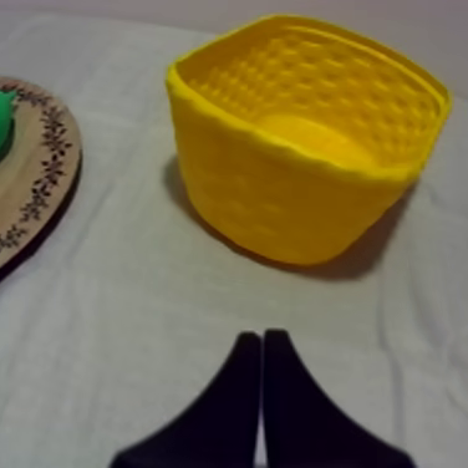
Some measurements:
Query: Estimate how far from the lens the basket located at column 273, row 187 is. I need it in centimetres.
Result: 29.0
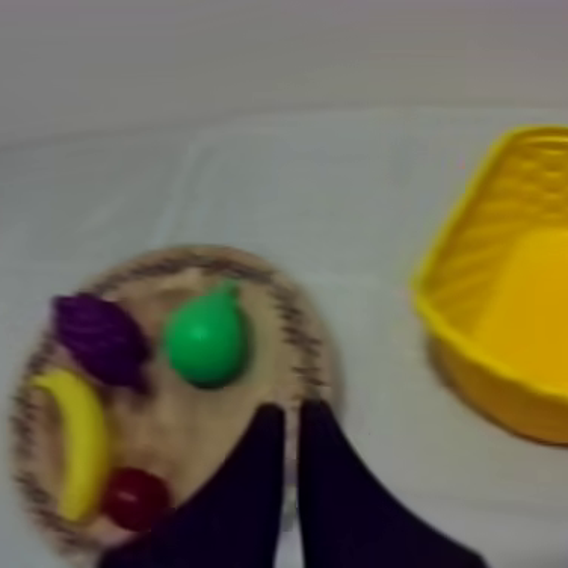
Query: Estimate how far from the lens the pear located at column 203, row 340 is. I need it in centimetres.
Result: 42.6
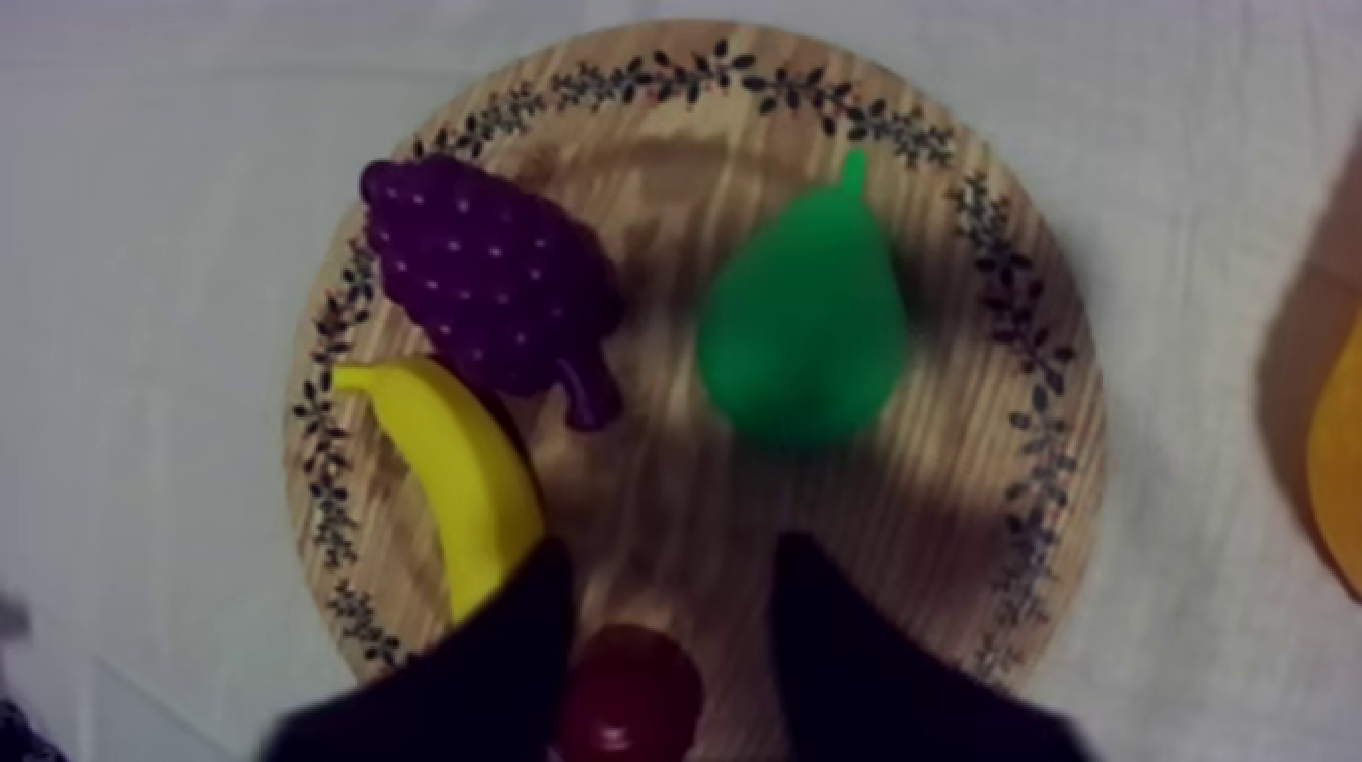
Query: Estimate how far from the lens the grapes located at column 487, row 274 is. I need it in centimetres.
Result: 23.6
